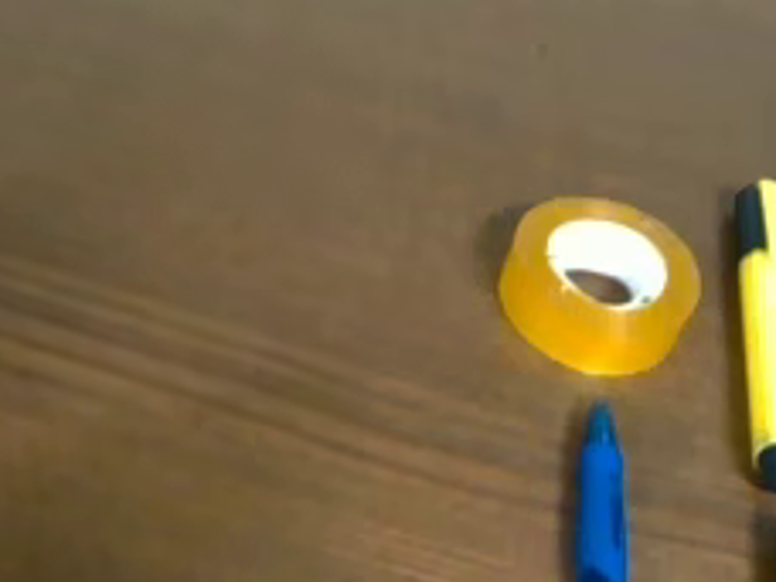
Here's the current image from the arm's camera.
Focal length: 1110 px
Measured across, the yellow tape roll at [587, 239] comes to 5.2 centimeters.
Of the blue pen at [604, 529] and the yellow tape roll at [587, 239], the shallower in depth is the blue pen.
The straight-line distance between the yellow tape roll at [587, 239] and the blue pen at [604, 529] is 9.4 centimeters.
